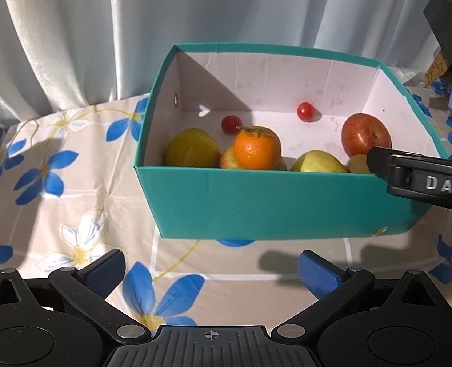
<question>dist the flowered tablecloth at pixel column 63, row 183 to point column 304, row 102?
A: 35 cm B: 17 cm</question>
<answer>A</answer>
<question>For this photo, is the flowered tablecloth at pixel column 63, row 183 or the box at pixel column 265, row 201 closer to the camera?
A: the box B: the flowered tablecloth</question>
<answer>A</answer>
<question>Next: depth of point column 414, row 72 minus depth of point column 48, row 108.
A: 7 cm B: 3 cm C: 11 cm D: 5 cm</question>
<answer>A</answer>
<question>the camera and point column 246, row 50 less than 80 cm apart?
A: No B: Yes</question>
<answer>B</answer>
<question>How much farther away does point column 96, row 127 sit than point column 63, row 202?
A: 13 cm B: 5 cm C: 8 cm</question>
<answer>C</answer>
